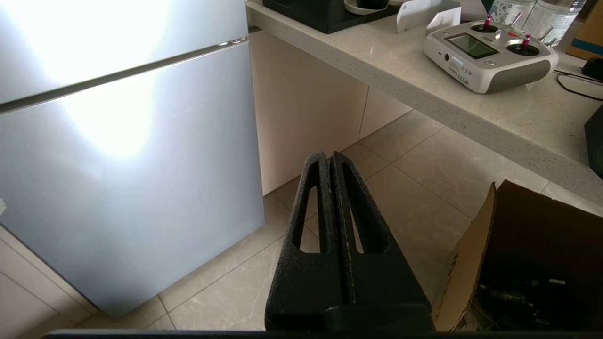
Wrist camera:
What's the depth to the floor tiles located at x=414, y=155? 1.61 m
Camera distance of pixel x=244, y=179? 1.02 m
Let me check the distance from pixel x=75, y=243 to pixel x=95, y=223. 0.07 m
